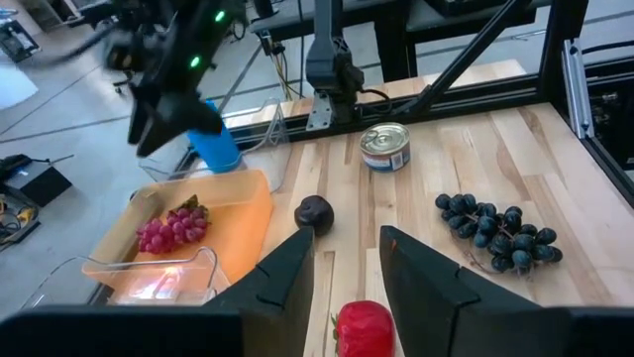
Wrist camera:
**The can at x=386, y=137 — how wide is it in reality? A rough figure will do. Answer in a sentence.**
The width across the can at x=386, y=137 works out to 8 cm.

**For the dark fruit at x=313, y=212 and the red fruit at x=364, y=332, whose distance to the camera is larger? Answer in a sentence.**
Between the dark fruit at x=313, y=212 and the red fruit at x=364, y=332, the one lying at greater depth is the dark fruit.

